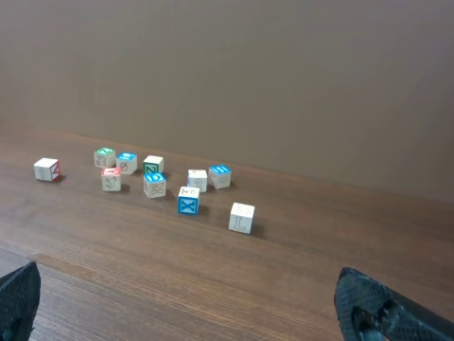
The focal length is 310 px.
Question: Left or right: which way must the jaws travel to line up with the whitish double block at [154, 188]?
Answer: Left

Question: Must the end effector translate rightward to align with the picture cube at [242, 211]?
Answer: Yes

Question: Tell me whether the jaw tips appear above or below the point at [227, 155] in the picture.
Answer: Below

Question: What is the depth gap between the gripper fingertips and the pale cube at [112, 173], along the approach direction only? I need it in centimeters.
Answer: 38.6 centimeters

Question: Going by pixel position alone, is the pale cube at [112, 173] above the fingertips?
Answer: Yes

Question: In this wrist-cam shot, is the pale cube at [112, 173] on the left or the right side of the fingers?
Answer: Left

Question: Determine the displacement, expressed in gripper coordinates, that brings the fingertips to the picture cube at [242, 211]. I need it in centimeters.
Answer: Right 7.3 centimeters / down 15.9 centimeters / forward 29.3 centimeters

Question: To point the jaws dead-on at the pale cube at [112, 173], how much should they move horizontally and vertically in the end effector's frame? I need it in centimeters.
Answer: Left 12.8 centimeters / down 14.6 centimeters

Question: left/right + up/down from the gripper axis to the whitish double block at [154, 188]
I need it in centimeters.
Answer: Left 5.7 centimeters / down 16.2 centimeters

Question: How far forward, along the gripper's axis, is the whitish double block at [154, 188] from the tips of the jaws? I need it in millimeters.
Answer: 367 millimeters

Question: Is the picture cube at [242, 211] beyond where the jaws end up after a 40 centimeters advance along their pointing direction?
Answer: No

